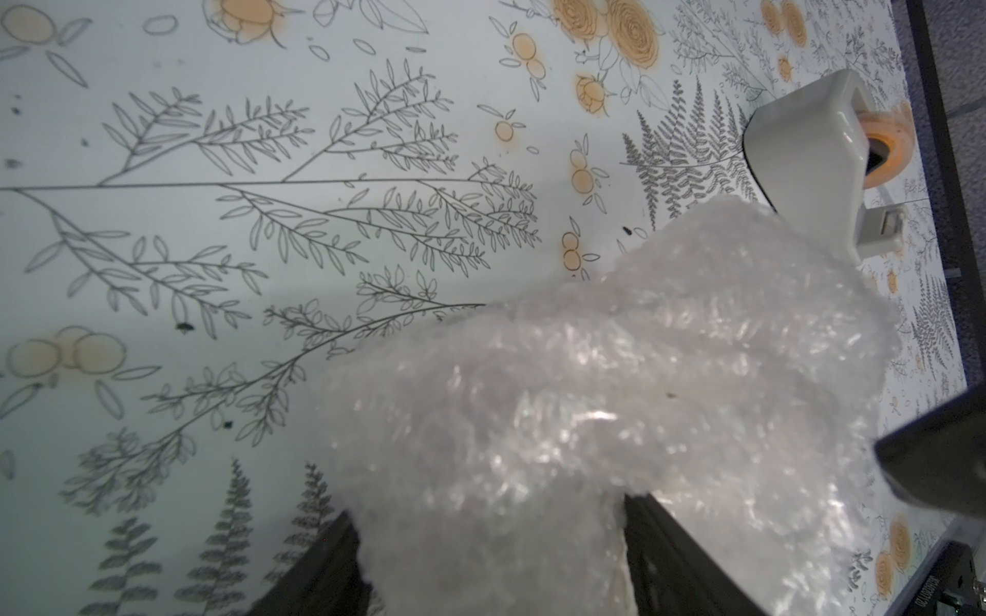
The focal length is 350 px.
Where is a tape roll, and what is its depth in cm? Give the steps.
Location: (888, 127)
Edges: (885, 112), (891, 179)
Span in pixels = sqrt((891 - 885)^2 + (179 - 112)^2) = 67 px
Actual span ≈ 3.7 cm
Depth = focal length * actual span / span in pixels = 350 * 3.7 / 67 = 19.3 cm
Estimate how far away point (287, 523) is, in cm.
9.6
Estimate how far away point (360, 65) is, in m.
0.119
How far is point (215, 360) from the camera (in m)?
0.093
